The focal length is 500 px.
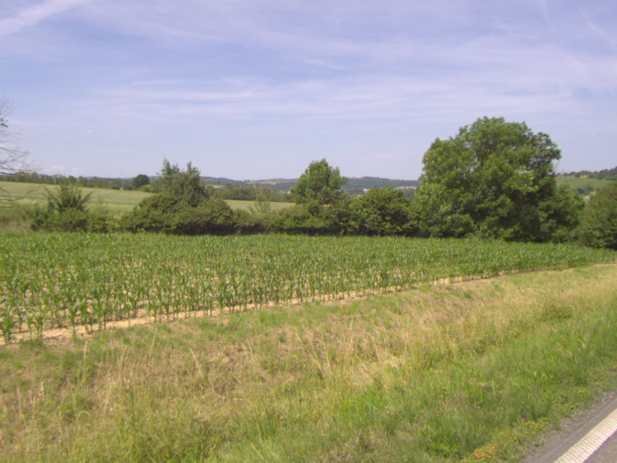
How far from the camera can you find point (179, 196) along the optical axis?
3504cm

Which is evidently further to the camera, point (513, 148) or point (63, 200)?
point (513, 148)

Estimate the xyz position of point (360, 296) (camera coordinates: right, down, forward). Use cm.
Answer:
(149, 182, 1488)

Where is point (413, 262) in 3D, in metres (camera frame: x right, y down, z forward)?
(4.34, 1.25, 21.73)

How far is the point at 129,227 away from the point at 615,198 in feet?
132

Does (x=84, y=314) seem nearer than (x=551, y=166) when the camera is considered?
Yes

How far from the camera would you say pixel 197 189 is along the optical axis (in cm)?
3620

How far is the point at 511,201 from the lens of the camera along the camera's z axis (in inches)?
1821

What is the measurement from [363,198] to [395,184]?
3.91 metres

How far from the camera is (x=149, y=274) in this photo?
14236mm

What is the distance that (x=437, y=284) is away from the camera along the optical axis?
57.0ft

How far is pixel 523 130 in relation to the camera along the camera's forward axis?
47906mm

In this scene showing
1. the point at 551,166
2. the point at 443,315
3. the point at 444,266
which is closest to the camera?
the point at 443,315

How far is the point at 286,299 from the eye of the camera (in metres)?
13.4

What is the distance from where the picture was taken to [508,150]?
47.7m

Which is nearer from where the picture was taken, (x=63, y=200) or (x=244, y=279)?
(x=244, y=279)

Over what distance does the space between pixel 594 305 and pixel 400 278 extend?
735 cm

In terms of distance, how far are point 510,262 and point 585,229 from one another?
135 ft

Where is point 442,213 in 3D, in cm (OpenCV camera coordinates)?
(1179, -160, 4647)

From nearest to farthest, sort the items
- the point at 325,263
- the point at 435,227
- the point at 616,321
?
the point at 616,321
the point at 325,263
the point at 435,227

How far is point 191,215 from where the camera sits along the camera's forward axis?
33.4 meters

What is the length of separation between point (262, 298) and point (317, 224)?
2603 cm

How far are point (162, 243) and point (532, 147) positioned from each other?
3606cm
